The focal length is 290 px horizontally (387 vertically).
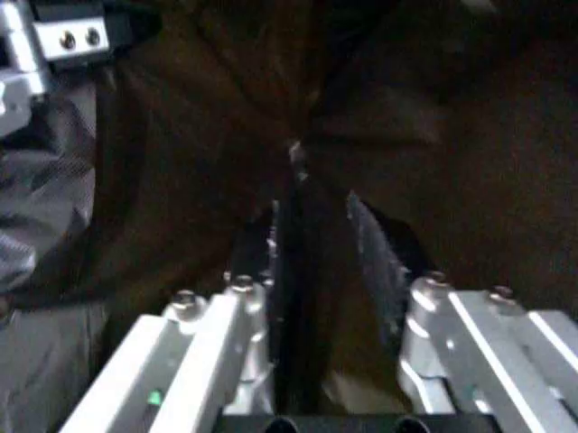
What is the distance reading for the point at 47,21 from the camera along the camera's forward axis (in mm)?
126

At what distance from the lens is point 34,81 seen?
0.392 feet

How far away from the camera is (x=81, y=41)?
0.135 meters

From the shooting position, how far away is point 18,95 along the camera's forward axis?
4.59 inches
